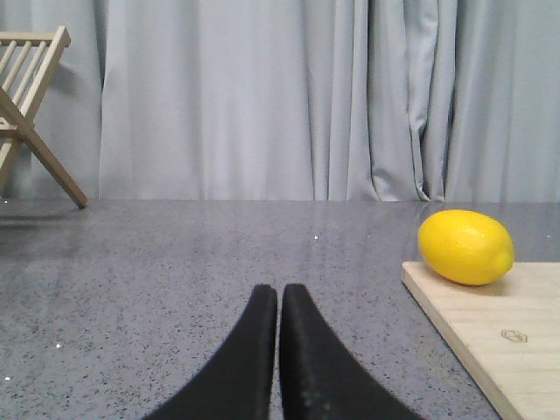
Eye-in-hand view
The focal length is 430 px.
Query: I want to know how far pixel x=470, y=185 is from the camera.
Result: approx. 79.2 cm
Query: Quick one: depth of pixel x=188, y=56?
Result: approx. 71.8 cm
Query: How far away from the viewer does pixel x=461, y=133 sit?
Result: approx. 74.8 cm
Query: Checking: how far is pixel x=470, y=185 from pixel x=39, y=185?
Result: approx. 76.3 cm
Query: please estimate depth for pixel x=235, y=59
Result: approx. 72.7 cm
